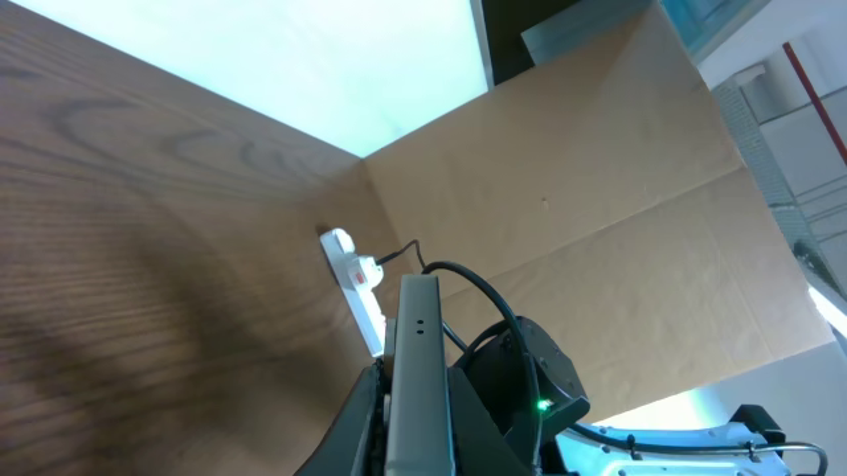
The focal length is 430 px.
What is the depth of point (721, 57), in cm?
230.8
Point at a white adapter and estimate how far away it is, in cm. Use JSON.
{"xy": [357, 271], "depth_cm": 64.3}
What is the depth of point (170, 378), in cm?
31.6
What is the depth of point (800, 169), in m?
2.683
